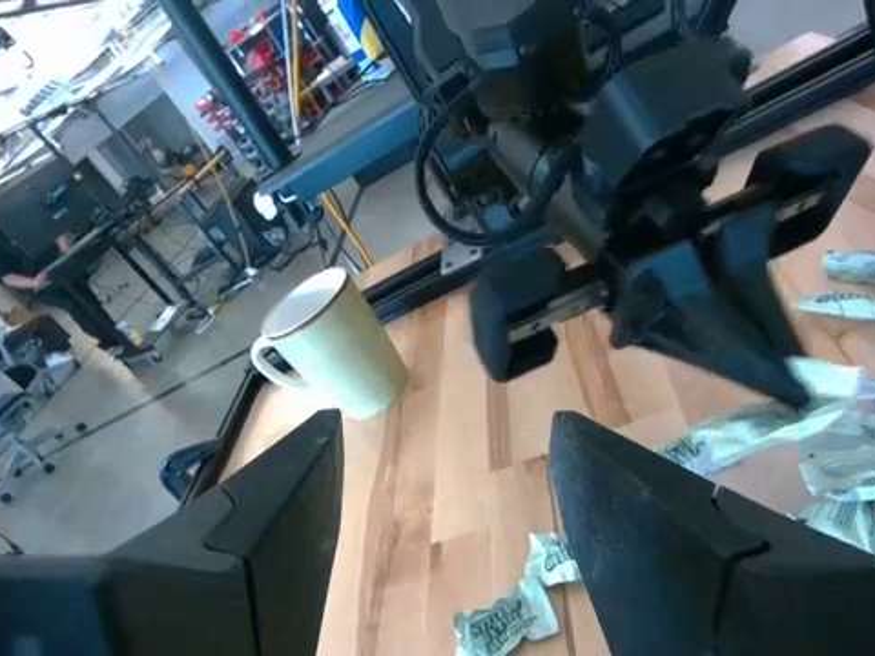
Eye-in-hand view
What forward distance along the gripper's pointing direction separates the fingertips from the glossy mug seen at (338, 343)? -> about 37 centimetres
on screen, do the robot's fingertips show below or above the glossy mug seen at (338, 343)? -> below
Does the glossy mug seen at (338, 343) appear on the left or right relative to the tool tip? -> left
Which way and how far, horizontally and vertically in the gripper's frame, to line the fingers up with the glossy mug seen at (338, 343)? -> left 6 centimetres / down 12 centimetres
